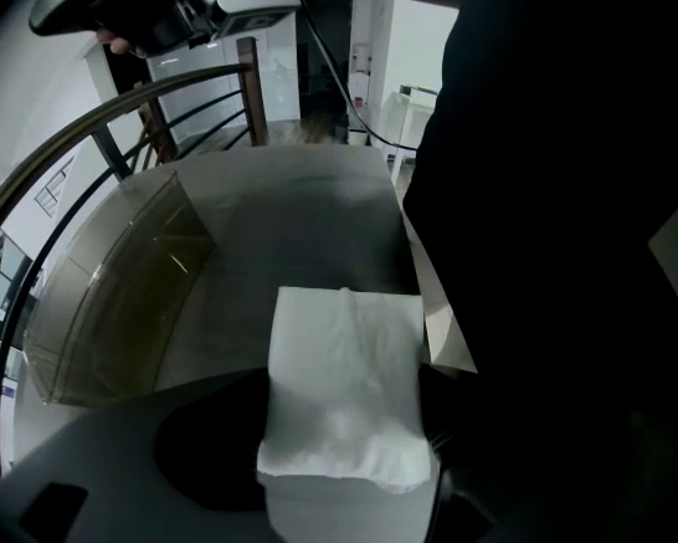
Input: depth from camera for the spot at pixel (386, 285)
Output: approximately 0.188 m
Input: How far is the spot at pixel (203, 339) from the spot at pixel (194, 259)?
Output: approximately 0.090 m
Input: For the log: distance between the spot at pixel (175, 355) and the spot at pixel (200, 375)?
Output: approximately 0.038 m
